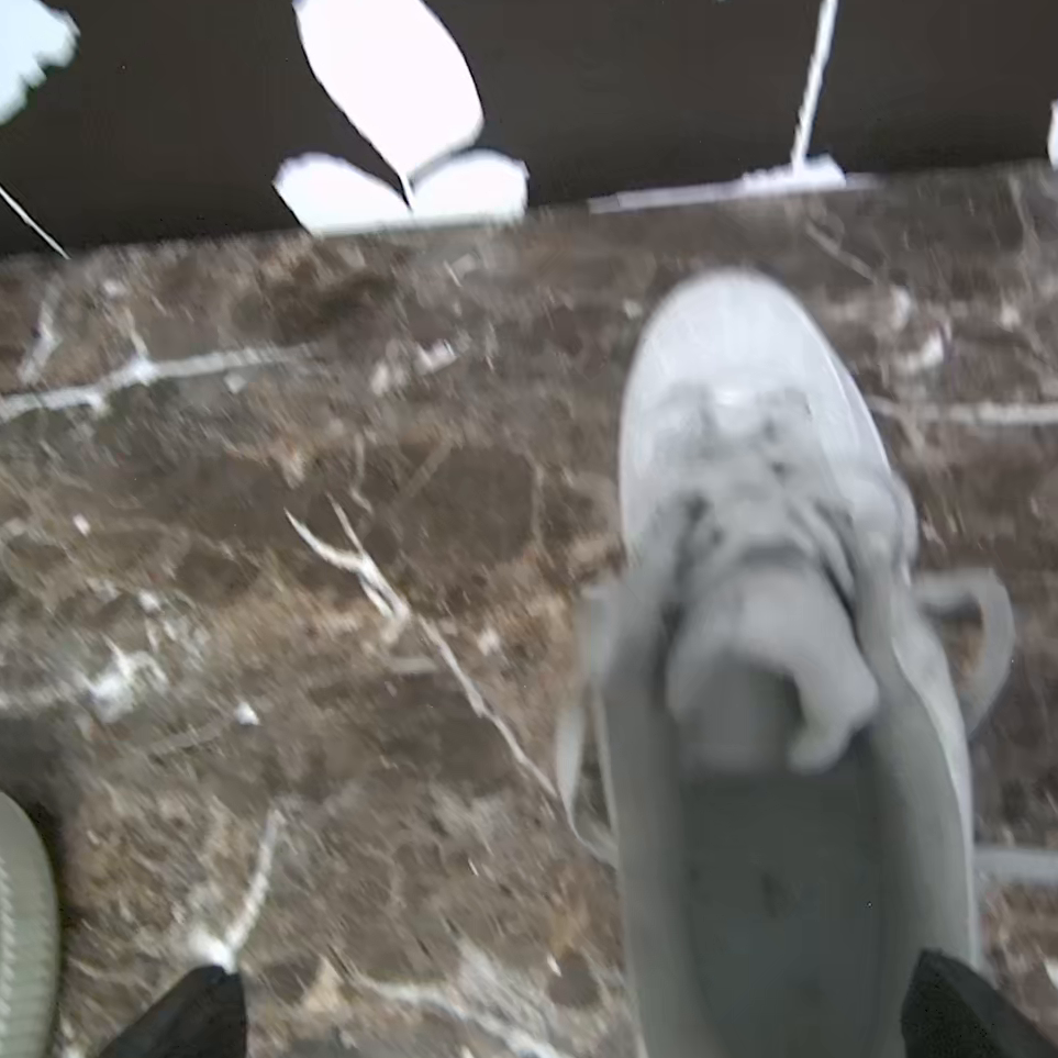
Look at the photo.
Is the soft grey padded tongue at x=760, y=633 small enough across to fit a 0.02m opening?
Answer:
no
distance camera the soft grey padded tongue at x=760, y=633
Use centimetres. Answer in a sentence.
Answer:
Seen from the camera, the soft grey padded tongue at x=760, y=633 lies at a depth of 15cm.
